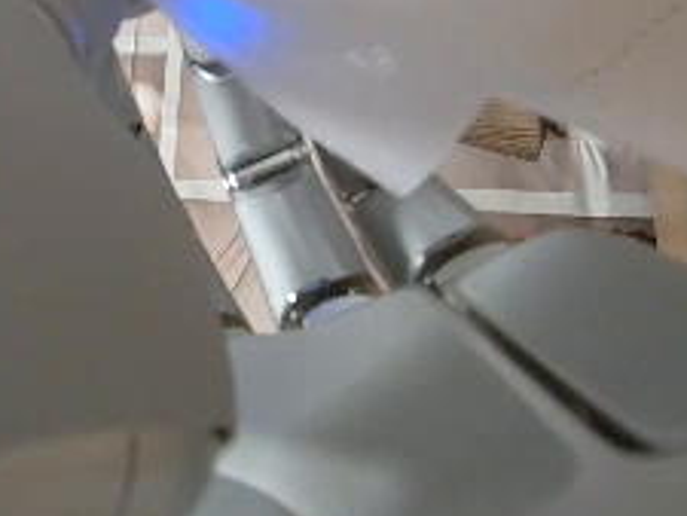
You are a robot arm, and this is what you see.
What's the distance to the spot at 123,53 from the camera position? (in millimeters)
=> Estimated at 680 millimeters.
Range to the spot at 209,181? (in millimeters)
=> 643 millimeters from the camera.
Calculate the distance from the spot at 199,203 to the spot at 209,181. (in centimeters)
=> Close to 2.1 centimeters.
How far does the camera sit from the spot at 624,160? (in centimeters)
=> Approximately 64.9 centimeters.
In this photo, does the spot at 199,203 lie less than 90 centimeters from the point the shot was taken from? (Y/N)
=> Y.
